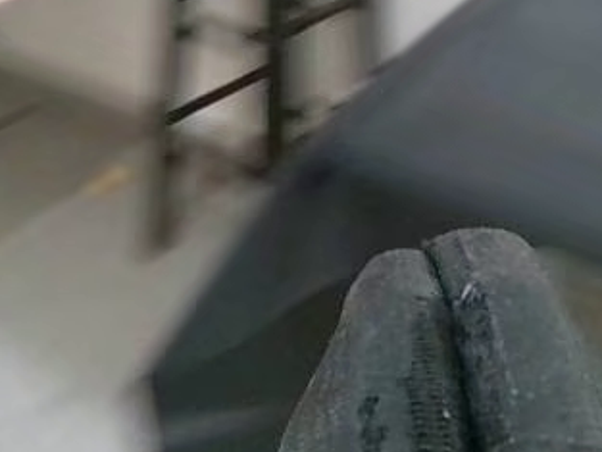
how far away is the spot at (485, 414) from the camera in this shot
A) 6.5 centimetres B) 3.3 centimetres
A
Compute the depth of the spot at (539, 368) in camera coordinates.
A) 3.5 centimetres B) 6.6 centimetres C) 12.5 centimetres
B
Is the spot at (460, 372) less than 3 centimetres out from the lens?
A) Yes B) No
B
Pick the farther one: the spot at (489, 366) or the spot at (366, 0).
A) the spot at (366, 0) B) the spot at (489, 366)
A
